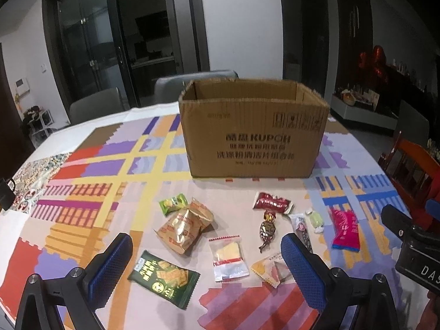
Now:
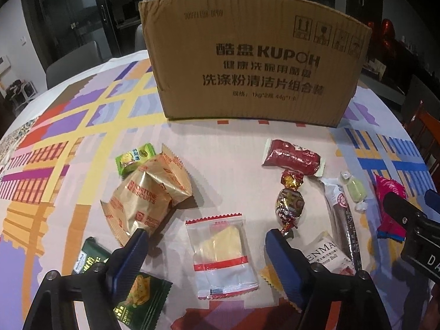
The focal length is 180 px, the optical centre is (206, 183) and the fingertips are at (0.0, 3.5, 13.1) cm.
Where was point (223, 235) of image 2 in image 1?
[229, 246]
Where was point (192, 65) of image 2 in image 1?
[211, 146]
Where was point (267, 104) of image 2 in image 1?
[257, 168]
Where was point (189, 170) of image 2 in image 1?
[209, 210]
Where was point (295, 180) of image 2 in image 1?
[271, 216]
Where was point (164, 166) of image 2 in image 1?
[196, 209]
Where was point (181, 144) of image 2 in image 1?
[203, 195]
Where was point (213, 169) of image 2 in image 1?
[223, 210]
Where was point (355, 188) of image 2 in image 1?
[314, 219]
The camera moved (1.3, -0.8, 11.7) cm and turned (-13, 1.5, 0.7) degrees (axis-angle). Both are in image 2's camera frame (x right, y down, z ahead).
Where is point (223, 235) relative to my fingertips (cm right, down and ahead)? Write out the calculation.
Match in image 1: (229, 246)
Lens distortion: too large to triangulate
Depth by eye ≈ 13.3 cm
Right of the camera ≈ 1.3 cm
Down from the camera ≈ 4.0 cm
From the fingertips = (right, down, depth) - fingertips = (1.3, 4.0, 13.3) - (0.0, 3.5, 13.1) = (1.3, 0.5, 0.2) cm
Is that point where the fingertips would close? yes
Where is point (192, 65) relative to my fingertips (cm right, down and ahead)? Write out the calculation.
Match in image 1: (211, 146)
Lens distortion: too large to triangulate
Depth by eye ≈ 14.8 cm
Right of the camera ≈ -1.4 cm
Down from the camera ≈ -11.5 cm
From the fingertips = (right, down, depth) - fingertips = (-1.4, -11.5, 14.8) - (0.0, 3.5, 13.1) = (-1.4, -15.0, 1.7) cm
Is that point where the fingertips would close? no
